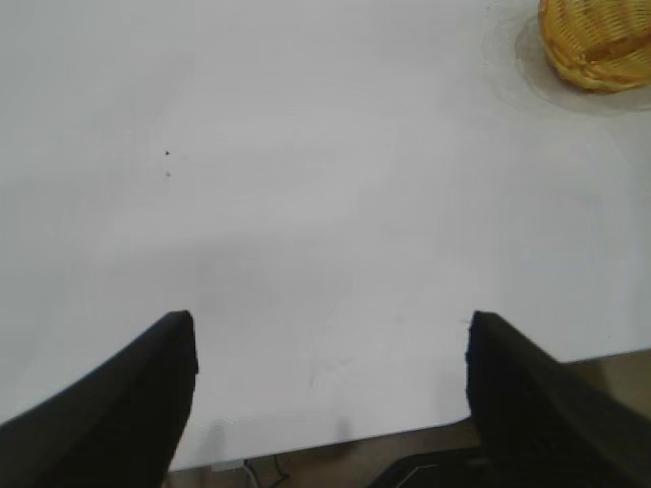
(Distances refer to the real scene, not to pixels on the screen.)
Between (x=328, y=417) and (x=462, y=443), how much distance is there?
8.4cm

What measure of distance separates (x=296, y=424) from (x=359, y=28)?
0.331 meters

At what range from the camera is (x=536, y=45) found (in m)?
0.453

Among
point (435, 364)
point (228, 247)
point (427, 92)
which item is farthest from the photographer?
point (427, 92)

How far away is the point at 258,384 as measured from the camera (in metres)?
0.338

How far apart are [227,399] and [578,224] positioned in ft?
0.892

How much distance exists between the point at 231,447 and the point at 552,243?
25.7 cm

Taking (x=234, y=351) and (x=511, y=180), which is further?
(x=511, y=180)

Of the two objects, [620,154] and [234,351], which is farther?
[620,154]

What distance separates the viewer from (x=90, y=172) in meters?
0.406

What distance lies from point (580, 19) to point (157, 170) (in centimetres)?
36.2

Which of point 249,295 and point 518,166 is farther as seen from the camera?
point 518,166

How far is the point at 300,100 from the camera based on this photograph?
432 millimetres

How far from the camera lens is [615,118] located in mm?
419

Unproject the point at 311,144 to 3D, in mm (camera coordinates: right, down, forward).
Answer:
(-16, -68, 414)

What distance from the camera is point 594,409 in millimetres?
84

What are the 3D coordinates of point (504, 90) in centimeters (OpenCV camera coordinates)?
(14.1, -11.5, 43.3)

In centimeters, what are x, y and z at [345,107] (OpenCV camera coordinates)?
(1.1, -10.1, 42.9)

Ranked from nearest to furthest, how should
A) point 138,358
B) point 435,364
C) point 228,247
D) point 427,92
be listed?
1. point 138,358
2. point 435,364
3. point 228,247
4. point 427,92

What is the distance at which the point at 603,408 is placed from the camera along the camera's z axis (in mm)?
84

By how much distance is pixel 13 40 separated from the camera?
46.3 centimetres

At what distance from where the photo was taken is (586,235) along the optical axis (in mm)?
377

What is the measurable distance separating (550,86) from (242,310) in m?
0.306
